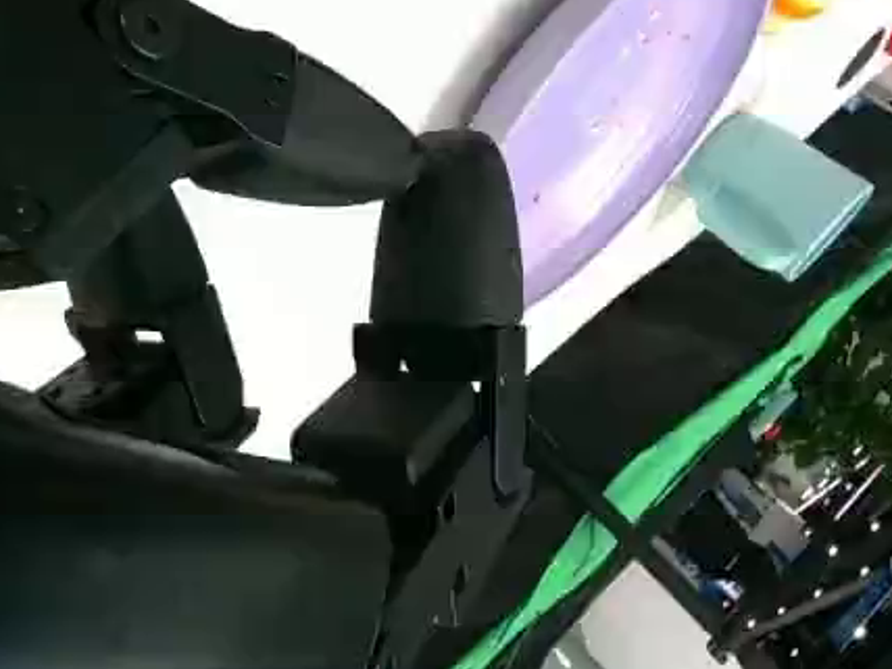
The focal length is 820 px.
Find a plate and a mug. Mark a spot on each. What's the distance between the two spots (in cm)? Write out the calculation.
Plate: pixel (636, 76), depth: about 37.0 cm
Mug: pixel (776, 190), depth: about 50.7 cm
Gap in the image plane: about 12.9 cm
Depth gap = 50.7 - 37.0 = 13.7 cm
Total distance = sqrt(gap in the image plane^2 + depth gap^2) = sqrt(12.9^2 + 13.7^2) = 18.8 cm
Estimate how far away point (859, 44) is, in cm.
64.9
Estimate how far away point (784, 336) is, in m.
0.977
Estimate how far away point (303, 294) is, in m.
0.298
